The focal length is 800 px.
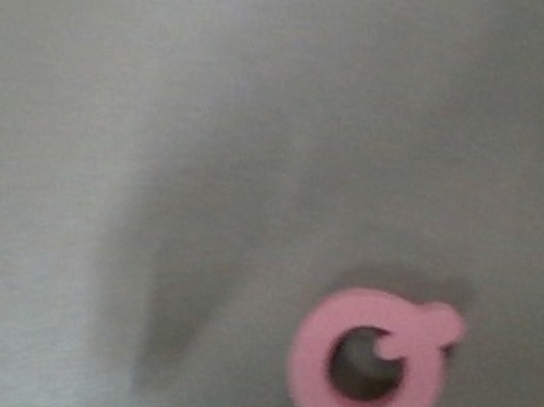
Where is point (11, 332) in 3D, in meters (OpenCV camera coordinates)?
(-0.058, 0.029, 0.185)

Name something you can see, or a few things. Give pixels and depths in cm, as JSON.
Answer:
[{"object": "letter", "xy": [371, 371], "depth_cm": 17.7}]

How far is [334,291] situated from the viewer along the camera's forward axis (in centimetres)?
17.7

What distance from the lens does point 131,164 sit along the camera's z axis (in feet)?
0.589

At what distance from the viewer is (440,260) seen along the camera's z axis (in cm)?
17.4

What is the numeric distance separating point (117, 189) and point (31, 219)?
21 mm

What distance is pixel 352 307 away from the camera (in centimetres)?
17.0

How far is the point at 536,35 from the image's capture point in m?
0.169

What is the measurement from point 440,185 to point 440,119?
0.047ft

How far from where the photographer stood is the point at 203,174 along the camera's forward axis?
0.584 ft

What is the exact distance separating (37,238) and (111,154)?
0.025 metres

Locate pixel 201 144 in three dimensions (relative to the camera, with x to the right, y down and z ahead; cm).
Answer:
(-1.5, -1.3, 17.8)

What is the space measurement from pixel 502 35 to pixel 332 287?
0.067 m

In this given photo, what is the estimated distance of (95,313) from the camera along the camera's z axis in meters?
0.183

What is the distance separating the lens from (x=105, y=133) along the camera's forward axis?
0.589ft
